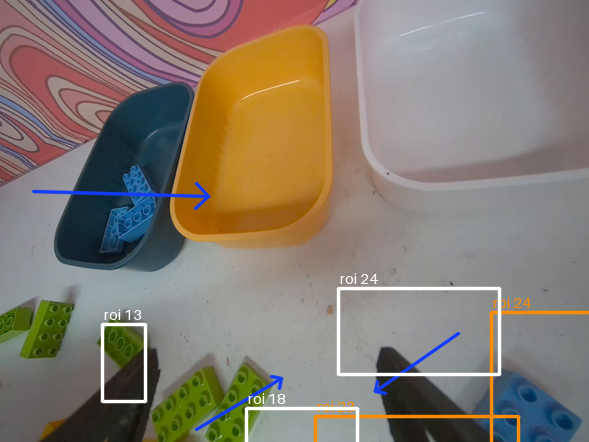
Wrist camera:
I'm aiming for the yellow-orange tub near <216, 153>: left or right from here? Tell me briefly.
Should be left.
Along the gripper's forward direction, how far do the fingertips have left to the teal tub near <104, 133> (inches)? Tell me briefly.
It's 12.7 inches.
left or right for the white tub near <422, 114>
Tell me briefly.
I'd say right.
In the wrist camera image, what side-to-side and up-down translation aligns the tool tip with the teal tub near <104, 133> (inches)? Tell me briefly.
I'd say 9.1 inches left and 1.2 inches up.
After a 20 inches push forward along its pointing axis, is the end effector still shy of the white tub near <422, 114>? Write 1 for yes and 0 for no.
0
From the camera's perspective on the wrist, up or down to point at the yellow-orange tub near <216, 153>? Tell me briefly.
Up.
